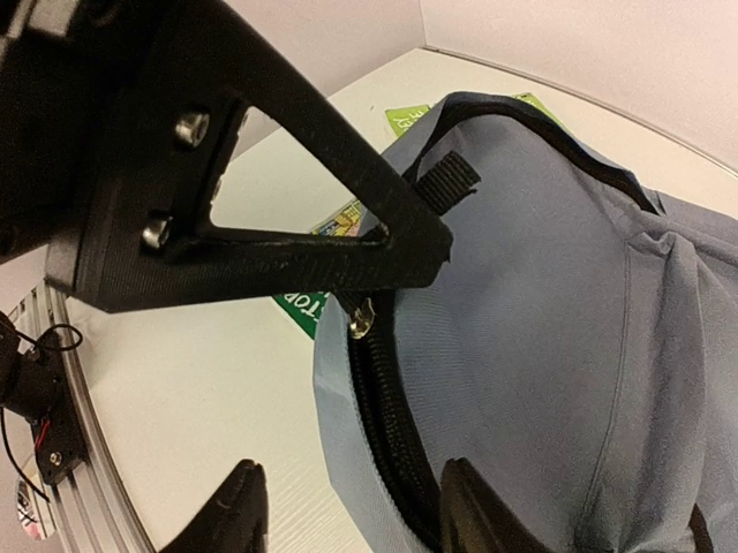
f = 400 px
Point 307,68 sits 0.547 m from the camera.
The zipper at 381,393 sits 0.104 m from the camera.
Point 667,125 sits 0.404 m from the camera.
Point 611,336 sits 0.233 m from the camera.
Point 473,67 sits 0.557 m from the camera.
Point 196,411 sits 0.318 m from the camera.
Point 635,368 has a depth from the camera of 0.216 m.
